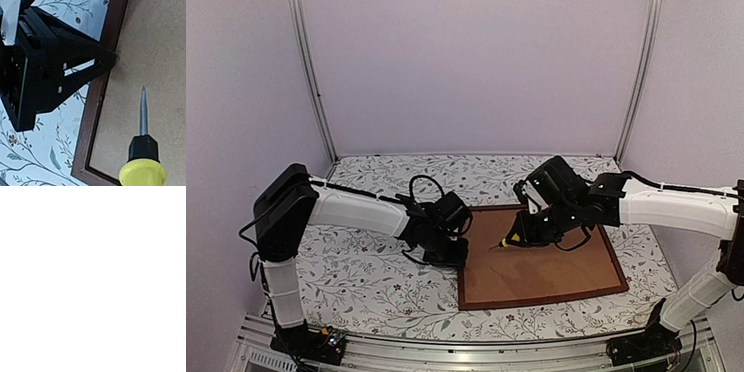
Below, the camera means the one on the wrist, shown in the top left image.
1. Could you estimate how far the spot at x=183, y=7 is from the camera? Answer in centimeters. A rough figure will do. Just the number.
22
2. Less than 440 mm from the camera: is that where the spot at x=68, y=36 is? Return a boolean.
true
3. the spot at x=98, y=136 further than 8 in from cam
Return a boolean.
true
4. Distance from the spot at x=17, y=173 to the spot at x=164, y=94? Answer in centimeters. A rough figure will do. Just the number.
23
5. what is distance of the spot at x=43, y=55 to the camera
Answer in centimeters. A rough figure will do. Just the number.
17
